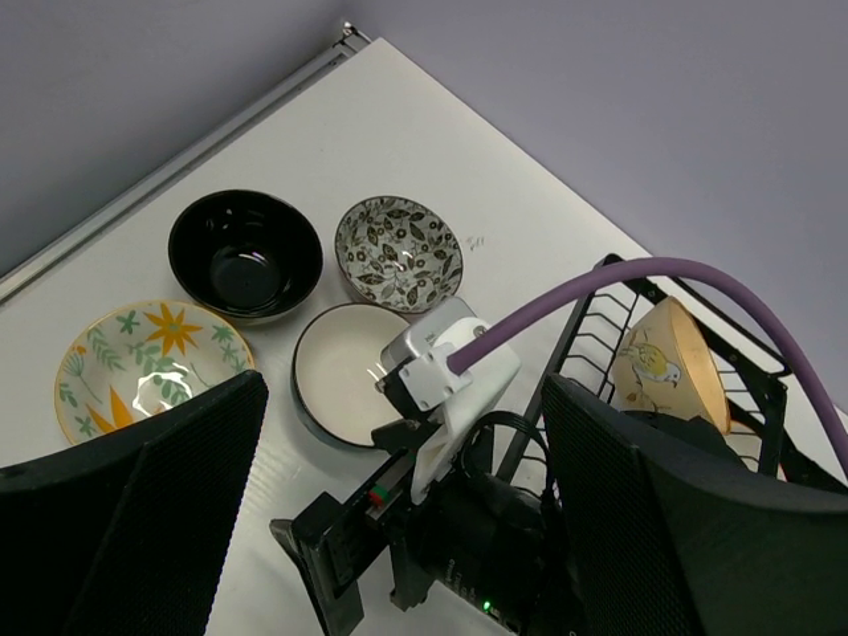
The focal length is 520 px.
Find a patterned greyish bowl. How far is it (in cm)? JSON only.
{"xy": [398, 249], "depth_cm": 50.2}
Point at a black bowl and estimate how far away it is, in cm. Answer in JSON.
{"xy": [245, 252], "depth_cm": 43.9}
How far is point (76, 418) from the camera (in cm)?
32.2
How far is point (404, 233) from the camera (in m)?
0.498
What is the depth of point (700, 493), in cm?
6.7
